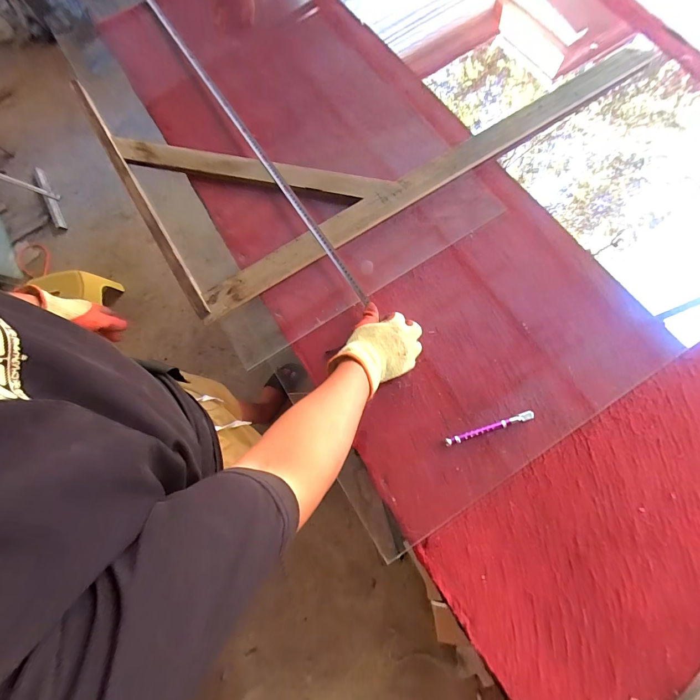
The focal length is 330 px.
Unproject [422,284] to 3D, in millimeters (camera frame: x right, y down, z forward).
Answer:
(151, -137, 690)

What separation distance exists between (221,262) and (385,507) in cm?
131.8

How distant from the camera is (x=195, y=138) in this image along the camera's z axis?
102.9 centimetres

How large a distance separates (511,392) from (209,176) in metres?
0.810

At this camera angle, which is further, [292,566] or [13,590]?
[292,566]

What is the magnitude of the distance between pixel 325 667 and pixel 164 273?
1817 mm

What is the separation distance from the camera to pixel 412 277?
2.259 ft

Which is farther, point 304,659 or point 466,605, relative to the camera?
point 304,659

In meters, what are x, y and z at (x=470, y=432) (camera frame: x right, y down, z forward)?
(0.218, 0.149, 0.599)

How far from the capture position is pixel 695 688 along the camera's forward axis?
49.7cm

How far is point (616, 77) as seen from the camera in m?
0.815

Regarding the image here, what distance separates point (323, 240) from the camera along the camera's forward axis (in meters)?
0.693

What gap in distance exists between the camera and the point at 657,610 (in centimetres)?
53.2

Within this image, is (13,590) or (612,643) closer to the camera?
(13,590)

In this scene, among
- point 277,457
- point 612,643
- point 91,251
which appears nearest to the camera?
point 277,457

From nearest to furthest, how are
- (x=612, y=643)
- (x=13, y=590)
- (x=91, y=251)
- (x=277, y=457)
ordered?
(x=13, y=590), (x=277, y=457), (x=612, y=643), (x=91, y=251)

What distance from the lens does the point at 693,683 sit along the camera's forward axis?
0.499m

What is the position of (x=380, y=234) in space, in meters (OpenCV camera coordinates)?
(0.066, -0.251, 0.719)

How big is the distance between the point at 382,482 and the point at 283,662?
120.0 cm

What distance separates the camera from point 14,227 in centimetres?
186.0

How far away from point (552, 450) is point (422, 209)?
0.550 meters

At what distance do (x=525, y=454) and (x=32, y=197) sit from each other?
263.4cm

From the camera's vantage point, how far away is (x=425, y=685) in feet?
4.008
